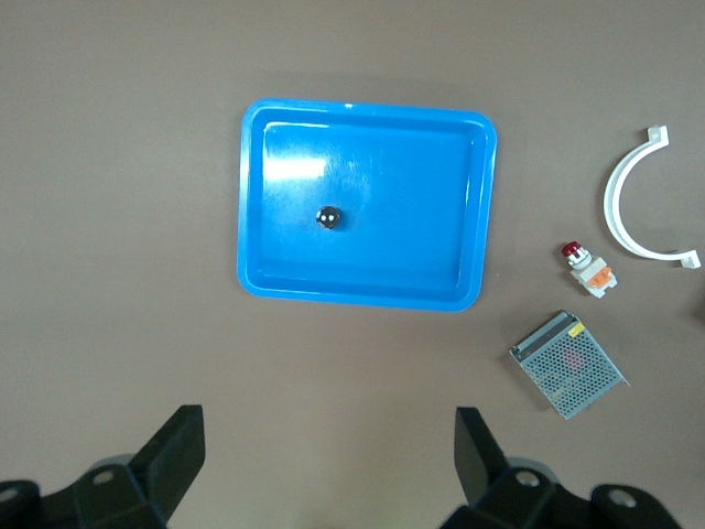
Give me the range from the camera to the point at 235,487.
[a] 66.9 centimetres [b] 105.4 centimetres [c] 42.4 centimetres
[a]
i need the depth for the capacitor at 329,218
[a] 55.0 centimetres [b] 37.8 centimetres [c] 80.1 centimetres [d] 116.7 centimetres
[a]
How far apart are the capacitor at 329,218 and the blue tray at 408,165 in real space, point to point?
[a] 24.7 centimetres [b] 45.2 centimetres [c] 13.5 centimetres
[c]
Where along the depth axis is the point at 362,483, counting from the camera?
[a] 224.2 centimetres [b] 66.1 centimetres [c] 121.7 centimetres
[b]
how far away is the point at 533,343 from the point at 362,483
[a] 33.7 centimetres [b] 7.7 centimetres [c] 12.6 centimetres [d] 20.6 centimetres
[a]
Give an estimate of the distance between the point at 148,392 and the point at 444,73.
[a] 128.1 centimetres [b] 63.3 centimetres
[b]
